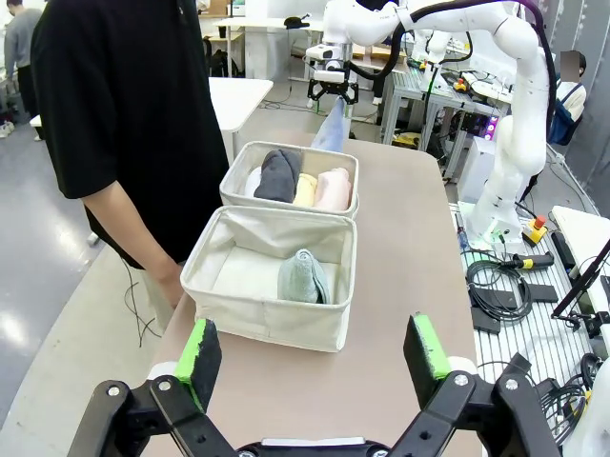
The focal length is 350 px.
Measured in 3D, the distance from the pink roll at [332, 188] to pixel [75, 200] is 228.2 cm.
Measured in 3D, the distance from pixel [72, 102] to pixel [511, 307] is 110.7 cm.
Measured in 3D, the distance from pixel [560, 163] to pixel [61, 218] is 464.4 cm.
